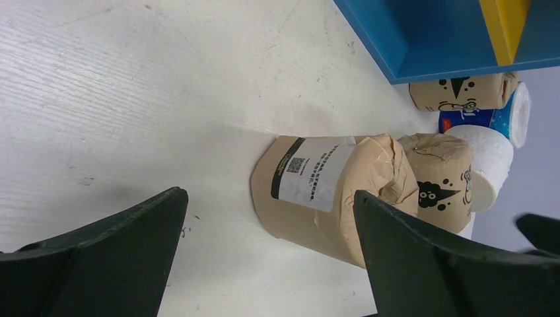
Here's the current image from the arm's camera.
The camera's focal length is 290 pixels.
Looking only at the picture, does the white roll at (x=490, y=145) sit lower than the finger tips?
No.

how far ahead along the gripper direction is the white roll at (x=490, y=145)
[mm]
222

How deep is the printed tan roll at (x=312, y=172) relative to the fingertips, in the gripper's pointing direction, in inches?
2.0

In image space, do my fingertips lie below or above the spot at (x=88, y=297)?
Above.

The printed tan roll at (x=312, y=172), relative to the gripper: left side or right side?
right

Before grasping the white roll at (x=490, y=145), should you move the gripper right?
Yes.

